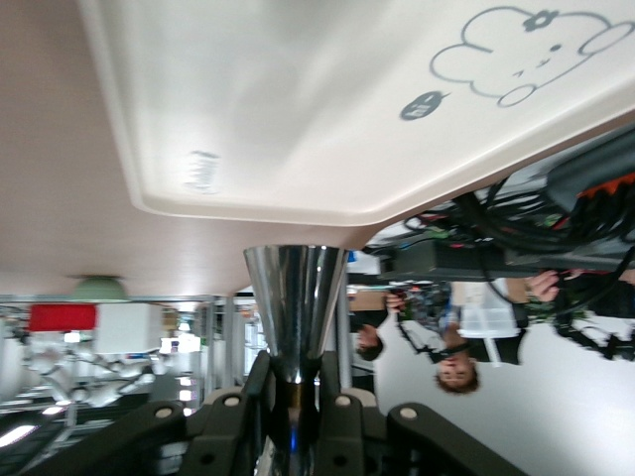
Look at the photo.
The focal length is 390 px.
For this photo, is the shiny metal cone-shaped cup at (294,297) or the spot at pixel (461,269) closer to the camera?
the shiny metal cone-shaped cup at (294,297)
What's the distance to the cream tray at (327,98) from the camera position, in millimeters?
184 millimeters
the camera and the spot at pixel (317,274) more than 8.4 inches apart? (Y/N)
N
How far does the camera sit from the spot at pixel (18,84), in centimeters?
16.8 centimeters
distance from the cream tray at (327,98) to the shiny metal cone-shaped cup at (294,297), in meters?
0.102 meters
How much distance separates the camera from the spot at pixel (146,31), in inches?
5.2 inches
